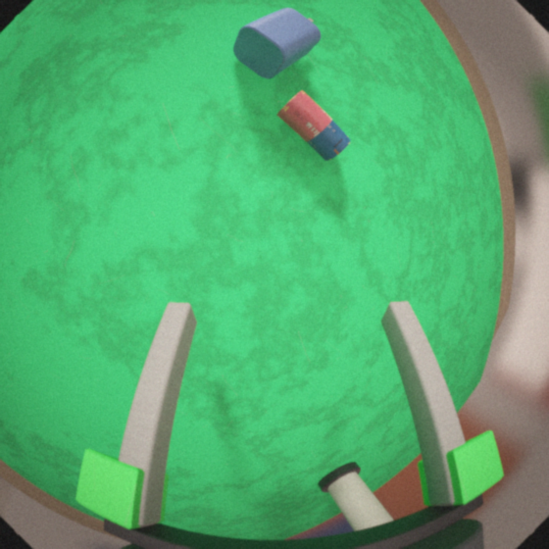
Query: L/R offset to the plug from the tips? Report lengths in millimetres. A rough figure will do.
Result: Left by 8 mm
Query: Is the battery left or right of the gripper, and by how much? Report lengths in millimetres. A rough figure will do.
Result: Right by 18 mm
Query: Are the gripper and the spot at (293,207) aligned to within 49 mm? Return a boolean.
Result: True
Query: Fingertips to the spot at (161,242): how far? Report lengths in millimetres. A rough figure will do.
Result: Approx. 94 mm
Query: How far apart sideways are the gripper tips and the spot at (442,139), and in what direction? Report lengths in millimetres. A rough figure will do.
Result: Right by 214 mm
